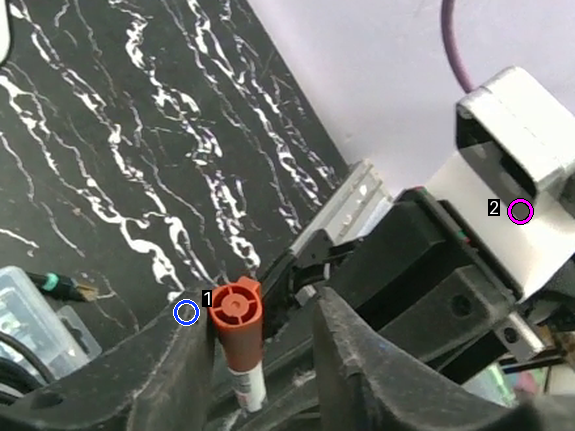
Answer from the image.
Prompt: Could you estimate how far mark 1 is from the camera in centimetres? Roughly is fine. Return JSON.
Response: {"estimate_cm": 11}

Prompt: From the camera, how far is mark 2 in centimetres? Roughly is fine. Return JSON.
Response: {"estimate_cm": 21}

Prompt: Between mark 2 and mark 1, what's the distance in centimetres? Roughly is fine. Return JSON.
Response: {"estimate_cm": 14}

